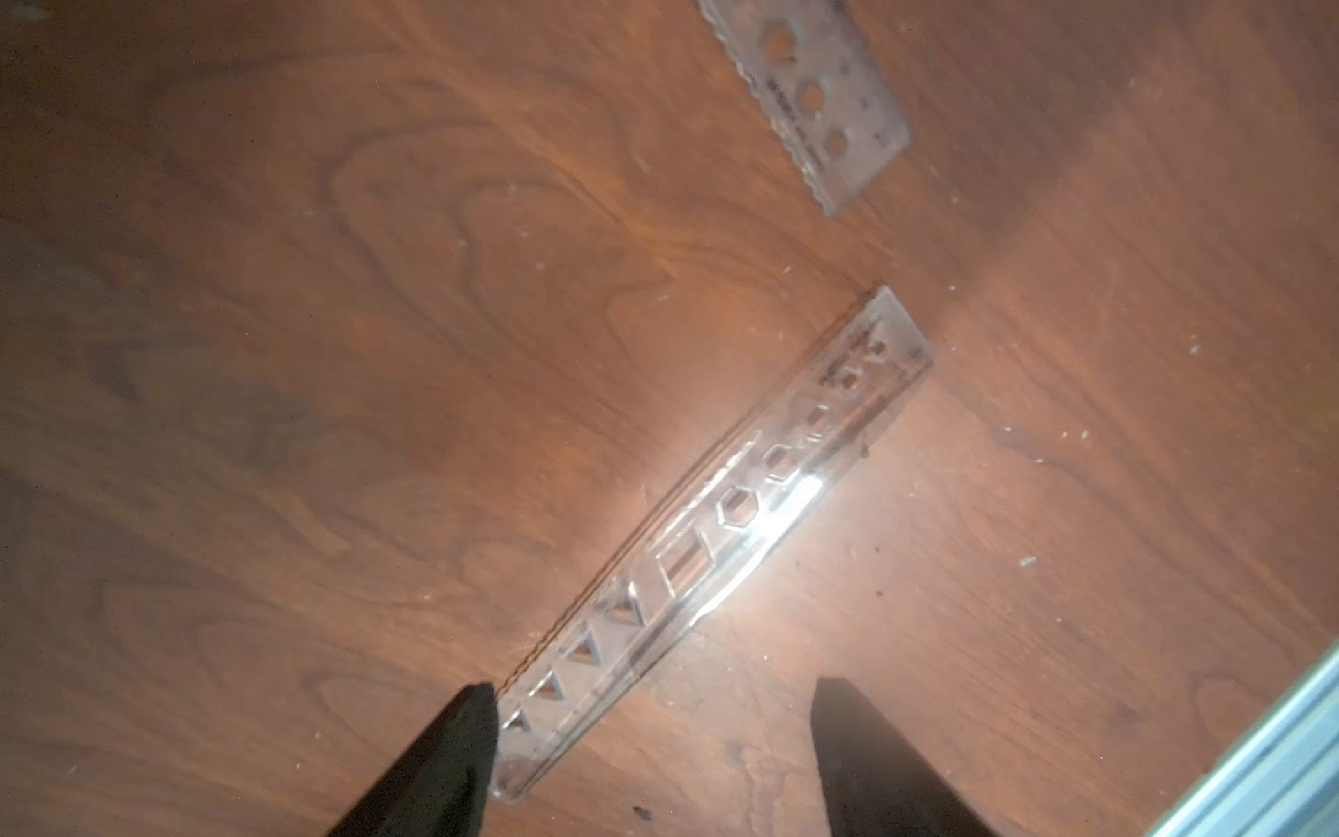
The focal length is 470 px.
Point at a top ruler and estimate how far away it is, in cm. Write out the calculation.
Pixel: (797, 50)
Opposite edges: (763, 109), (865, 46)
Span in the image = √((865 − 763)² + (109 − 46)²) = 120 px
Real span ≈ 3.2 cm
Depth = focal length × real span / span in the image = 470 × 3.2 / 120 = 12.5 cm
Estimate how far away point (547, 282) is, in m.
0.134
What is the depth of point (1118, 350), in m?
0.162
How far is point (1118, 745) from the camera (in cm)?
21.0
